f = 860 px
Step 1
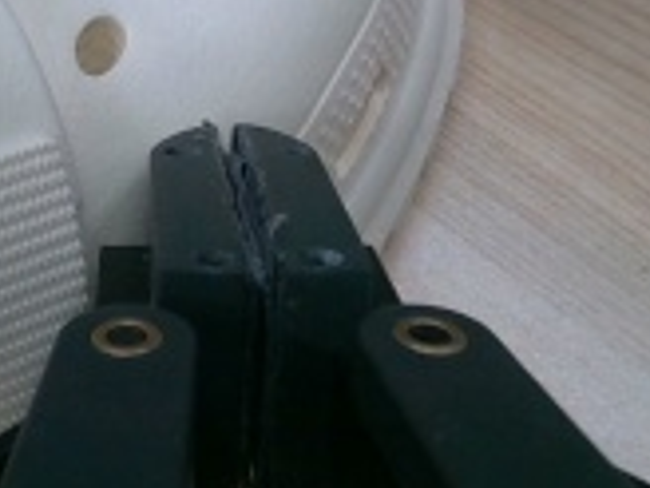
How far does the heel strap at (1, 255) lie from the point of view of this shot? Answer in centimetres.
The heel strap at (1, 255) sits about 8.1 cm away.
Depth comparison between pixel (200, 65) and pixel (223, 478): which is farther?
Probably pixel (200, 65).
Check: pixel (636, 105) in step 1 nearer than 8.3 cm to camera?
no
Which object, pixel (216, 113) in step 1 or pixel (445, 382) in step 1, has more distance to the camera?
Pixel (216, 113) in step 1 is the more distant one.
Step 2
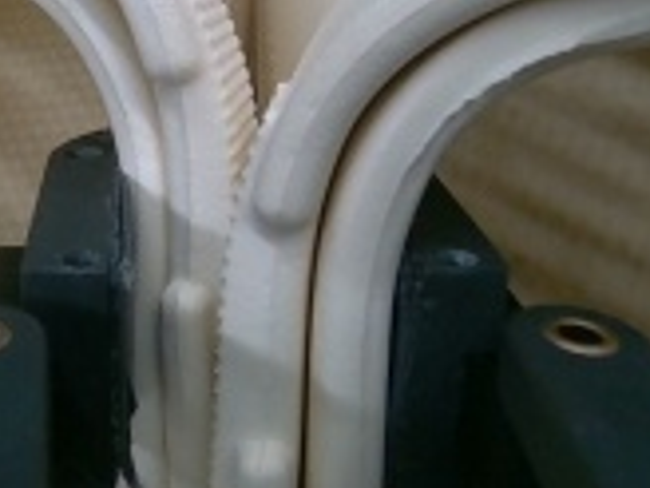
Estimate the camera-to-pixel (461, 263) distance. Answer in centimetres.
Somewhere near 7.8 cm.
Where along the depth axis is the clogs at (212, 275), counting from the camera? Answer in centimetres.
Close to 8.7 cm.
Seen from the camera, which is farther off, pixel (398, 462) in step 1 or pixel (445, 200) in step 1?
Pixel (445, 200) in step 1 is deeper.
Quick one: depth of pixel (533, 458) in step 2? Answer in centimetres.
7.0 cm, roughly.
